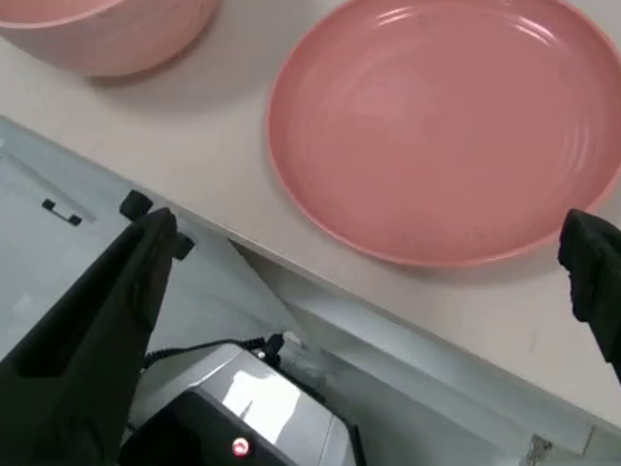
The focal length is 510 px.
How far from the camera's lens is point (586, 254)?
4.29 inches

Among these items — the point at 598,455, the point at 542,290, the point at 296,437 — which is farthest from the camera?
the point at 296,437

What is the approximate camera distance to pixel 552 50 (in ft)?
0.82

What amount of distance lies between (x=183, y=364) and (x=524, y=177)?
0.73m

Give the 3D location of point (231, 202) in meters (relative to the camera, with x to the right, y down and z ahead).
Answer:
(-0.042, -0.016, 0.271)

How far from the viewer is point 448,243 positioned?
9.16 inches

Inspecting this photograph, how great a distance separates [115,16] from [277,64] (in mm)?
92

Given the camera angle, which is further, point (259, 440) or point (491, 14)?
point (259, 440)

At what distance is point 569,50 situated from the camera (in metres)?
0.24

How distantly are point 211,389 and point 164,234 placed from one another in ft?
2.45

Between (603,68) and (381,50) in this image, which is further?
(381,50)

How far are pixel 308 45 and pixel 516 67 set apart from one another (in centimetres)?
11.1

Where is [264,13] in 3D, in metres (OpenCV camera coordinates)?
(-0.029, -0.139, 0.324)

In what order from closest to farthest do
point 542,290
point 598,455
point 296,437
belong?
point 542,290, point 598,455, point 296,437

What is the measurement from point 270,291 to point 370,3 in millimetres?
413

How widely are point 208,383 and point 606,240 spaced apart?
78.3 cm

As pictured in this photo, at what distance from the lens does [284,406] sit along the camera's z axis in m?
0.77

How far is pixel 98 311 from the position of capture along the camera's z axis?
3.77 inches

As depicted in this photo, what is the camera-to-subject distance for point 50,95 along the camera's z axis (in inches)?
13.24

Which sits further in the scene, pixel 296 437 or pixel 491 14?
pixel 296 437

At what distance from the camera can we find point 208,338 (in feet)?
3.56

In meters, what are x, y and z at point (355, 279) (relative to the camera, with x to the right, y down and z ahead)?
(0.021, 0.022, 0.237)

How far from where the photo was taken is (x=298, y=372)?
3.298 feet
